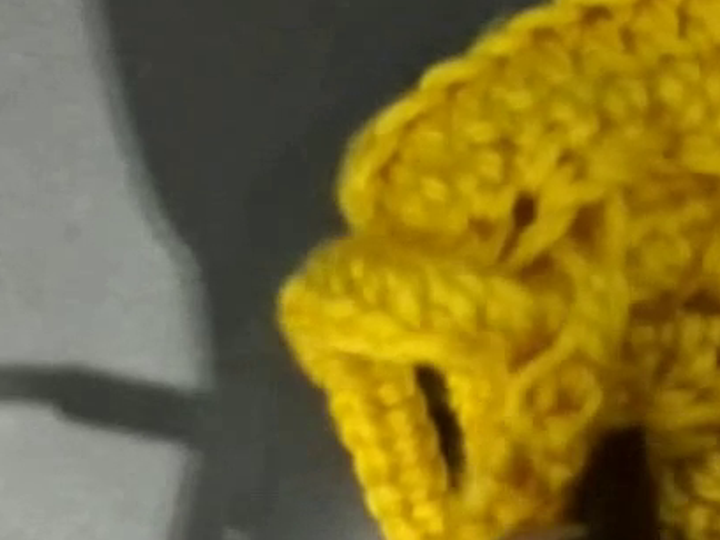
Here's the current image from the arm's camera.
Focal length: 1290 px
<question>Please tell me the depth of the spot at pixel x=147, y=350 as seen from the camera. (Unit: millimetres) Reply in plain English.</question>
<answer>The estimated depth of the spot at pixel x=147, y=350 from the camera is 203 millimetres.</answer>
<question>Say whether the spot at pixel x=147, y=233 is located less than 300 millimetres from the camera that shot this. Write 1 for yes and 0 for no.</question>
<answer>1</answer>
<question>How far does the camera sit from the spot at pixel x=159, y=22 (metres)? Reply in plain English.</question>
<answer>The spot at pixel x=159, y=22 has a depth from the camera of 0.200 metres.</answer>
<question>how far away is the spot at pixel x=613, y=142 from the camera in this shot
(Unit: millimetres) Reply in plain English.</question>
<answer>The camera is separated from the spot at pixel x=613, y=142 by 151 millimetres.</answer>
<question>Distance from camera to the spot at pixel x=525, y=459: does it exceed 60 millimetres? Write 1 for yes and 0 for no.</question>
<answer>1</answer>
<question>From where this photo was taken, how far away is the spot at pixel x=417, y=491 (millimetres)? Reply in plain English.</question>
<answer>Along the camera's viewing axis, the spot at pixel x=417, y=491 is 173 millimetres out.</answer>
